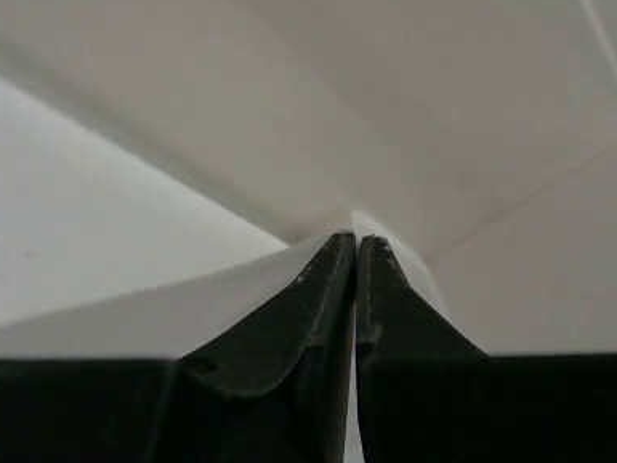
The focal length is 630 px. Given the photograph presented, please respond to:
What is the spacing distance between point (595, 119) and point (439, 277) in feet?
1.260

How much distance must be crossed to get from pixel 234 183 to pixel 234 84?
0.166 metres

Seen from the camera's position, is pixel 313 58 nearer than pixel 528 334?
Yes

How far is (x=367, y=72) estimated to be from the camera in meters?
0.767

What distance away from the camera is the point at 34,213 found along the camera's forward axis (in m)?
0.575

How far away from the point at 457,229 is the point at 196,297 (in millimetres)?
559

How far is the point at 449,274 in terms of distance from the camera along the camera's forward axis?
3.626 feet

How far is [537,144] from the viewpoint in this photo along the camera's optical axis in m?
0.938

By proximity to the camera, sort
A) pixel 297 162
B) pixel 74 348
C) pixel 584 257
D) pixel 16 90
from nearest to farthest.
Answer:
1. pixel 74 348
2. pixel 16 90
3. pixel 297 162
4. pixel 584 257

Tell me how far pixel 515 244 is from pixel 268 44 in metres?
0.569

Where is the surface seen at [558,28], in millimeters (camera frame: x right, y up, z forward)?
(324, 264, 763)

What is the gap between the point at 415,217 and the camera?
3.362ft

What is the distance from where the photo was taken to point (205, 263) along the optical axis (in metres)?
0.745

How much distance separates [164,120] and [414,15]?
32.6 cm

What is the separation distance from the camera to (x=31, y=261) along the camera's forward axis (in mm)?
545

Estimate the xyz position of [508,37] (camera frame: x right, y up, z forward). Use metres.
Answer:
(0.256, 0.248, 0.761)

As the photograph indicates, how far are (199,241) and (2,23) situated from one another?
0.304 meters

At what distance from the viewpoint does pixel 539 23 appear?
2.463 feet

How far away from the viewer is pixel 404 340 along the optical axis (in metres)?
0.085

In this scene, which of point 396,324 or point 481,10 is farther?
point 481,10

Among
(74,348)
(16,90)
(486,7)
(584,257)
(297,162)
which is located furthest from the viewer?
(584,257)

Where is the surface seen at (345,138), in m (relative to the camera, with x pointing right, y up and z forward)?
(0.051, 0.127, 0.849)

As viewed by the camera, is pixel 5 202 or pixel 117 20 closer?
pixel 5 202
